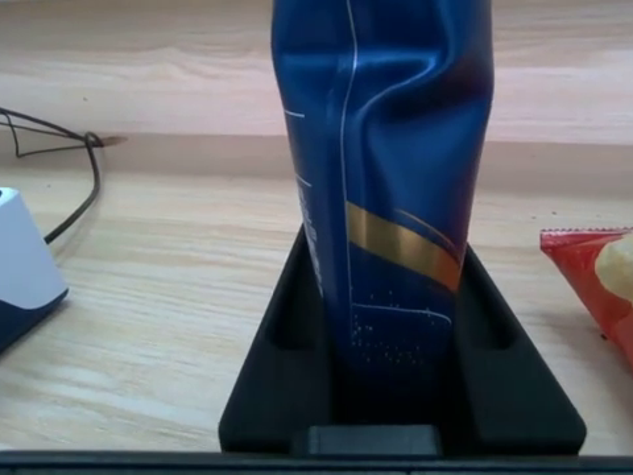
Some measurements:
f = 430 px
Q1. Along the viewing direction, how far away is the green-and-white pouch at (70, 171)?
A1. I'd need a view that shows the green-and-white pouch, and this one doesn't.

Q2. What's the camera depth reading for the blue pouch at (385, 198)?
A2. Seen from the camera, the blue pouch at (385, 198) lies at a depth of 0.063 m.

